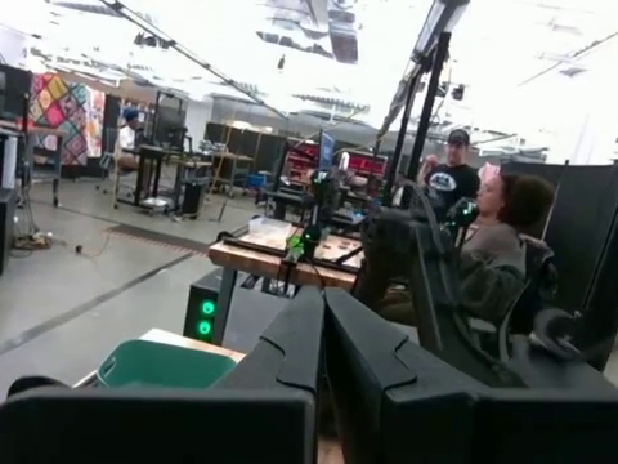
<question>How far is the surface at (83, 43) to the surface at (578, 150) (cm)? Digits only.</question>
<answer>598</answer>
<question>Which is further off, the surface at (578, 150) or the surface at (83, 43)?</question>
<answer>surface at (83, 43)</answer>
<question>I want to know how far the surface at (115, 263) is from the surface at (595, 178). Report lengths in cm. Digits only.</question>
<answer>415</answer>
